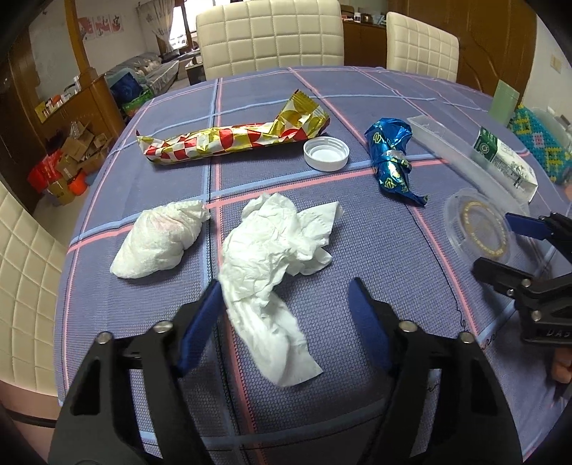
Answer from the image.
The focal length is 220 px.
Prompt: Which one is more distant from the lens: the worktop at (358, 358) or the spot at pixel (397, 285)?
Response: the spot at pixel (397, 285)

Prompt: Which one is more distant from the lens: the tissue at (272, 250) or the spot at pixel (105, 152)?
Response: the spot at pixel (105, 152)

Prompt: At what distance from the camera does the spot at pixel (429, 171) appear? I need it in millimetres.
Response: roughly 179 millimetres

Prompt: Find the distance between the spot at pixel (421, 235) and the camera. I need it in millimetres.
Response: roughly 139 millimetres

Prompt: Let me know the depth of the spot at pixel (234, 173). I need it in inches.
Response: roughly 7.2 inches

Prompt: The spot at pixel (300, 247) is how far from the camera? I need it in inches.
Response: roughly 4.5 inches

